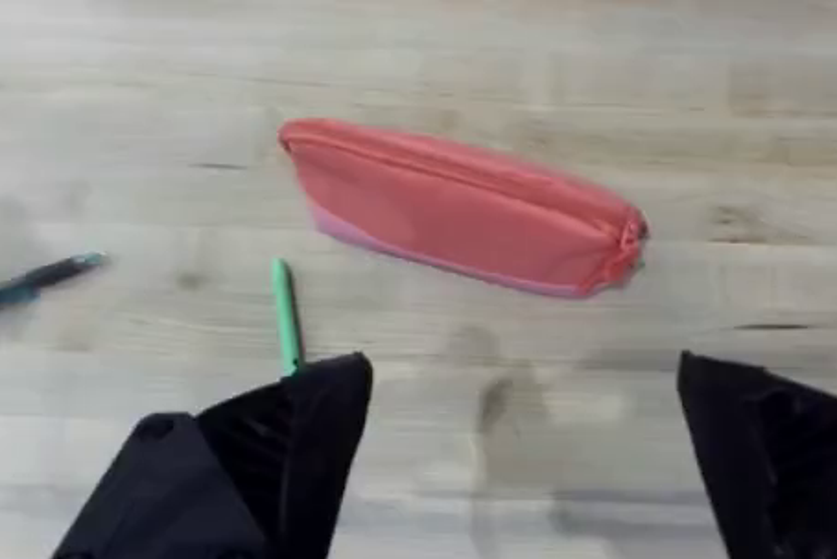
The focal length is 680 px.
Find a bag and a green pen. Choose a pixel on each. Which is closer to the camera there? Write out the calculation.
Bag: pixel (458, 203), depth ≈ 39.1 cm
Green pen: pixel (284, 316), depth ≈ 46.2 cm
Depths: 39.1 < 46.2
Closer to the camera: bag
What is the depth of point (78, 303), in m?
0.472
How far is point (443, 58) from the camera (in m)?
0.489
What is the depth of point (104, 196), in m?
0.481
